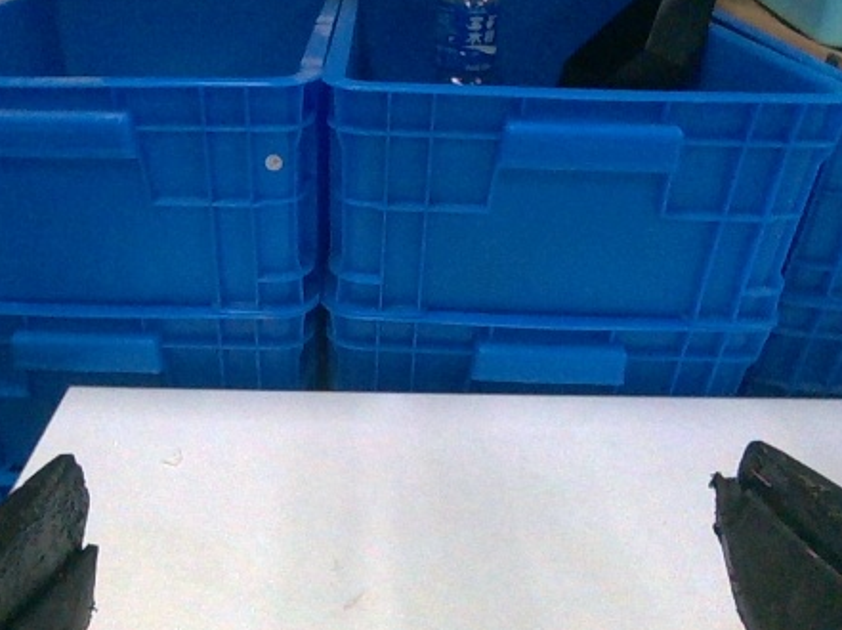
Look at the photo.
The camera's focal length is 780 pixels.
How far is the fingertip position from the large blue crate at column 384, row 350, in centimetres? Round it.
44 centimetres.

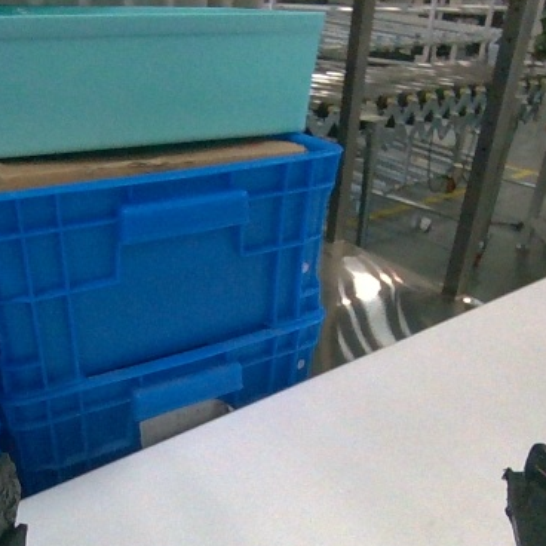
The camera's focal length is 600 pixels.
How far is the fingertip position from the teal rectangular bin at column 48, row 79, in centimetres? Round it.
43 centimetres.

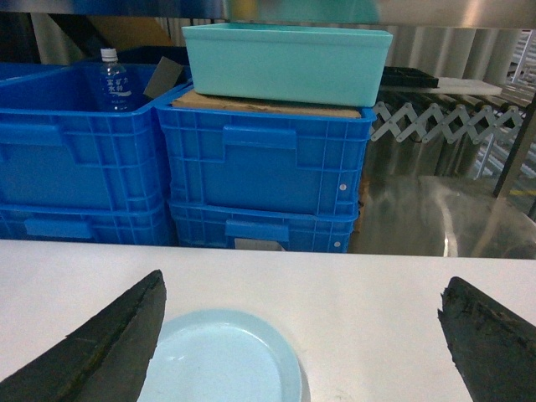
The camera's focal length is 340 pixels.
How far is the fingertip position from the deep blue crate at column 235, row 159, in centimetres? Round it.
42 centimetres.

